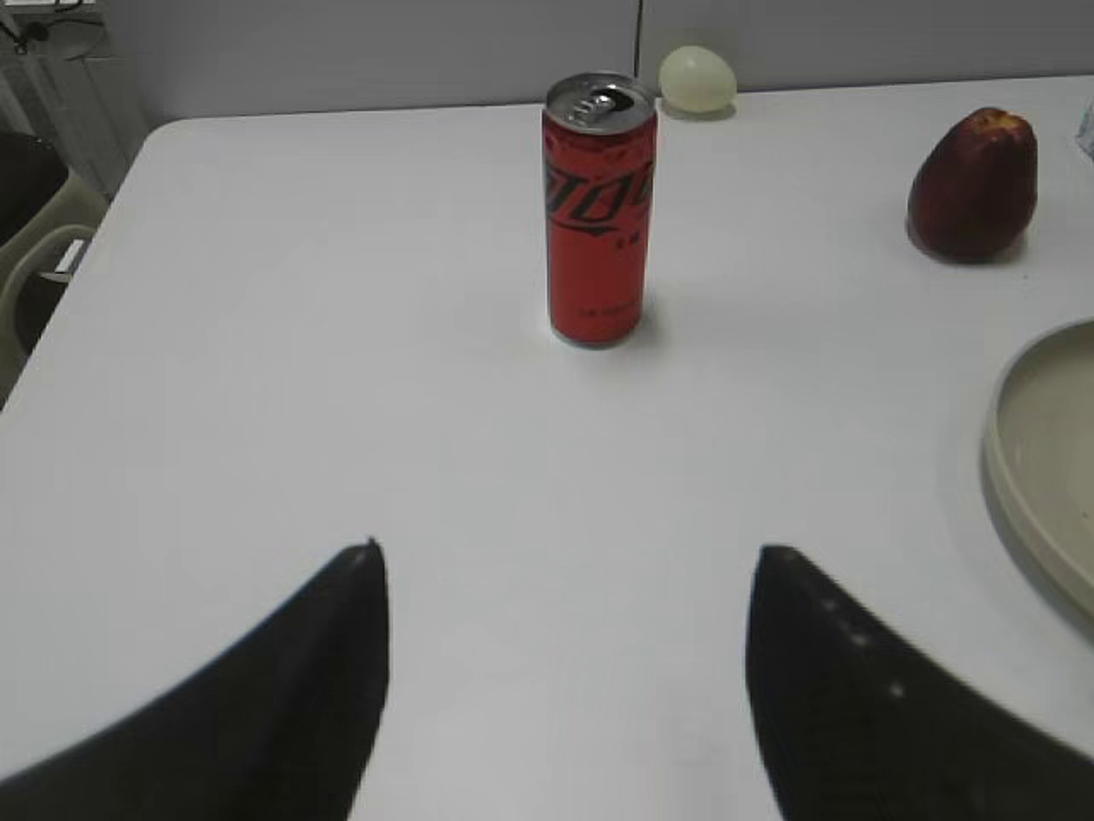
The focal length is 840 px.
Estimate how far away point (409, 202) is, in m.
0.568
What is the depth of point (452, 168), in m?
0.596
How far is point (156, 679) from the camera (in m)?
0.339
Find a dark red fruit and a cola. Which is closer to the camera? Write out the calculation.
Dark red fruit: pixel (975, 183), depth ≈ 48.3 cm
Cola: pixel (602, 209), depth ≈ 39.9 cm
Comparison: 39.9 < 48.3
Closer to the camera: cola
